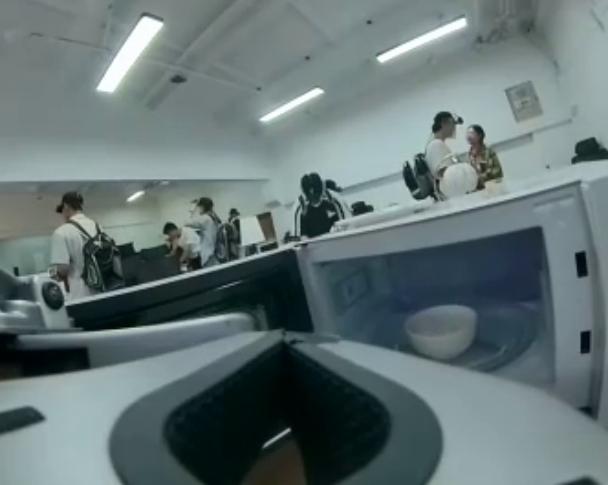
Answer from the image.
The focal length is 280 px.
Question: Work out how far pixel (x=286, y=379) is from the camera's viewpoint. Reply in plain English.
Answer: Close to 0.4 ft.

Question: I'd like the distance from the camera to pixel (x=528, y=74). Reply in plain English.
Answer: 9.8 ft, roughly.

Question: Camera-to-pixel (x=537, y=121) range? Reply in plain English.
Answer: Looks like 10.2 ft.

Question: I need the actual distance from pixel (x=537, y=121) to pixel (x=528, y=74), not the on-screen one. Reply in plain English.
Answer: About 2.4 ft.

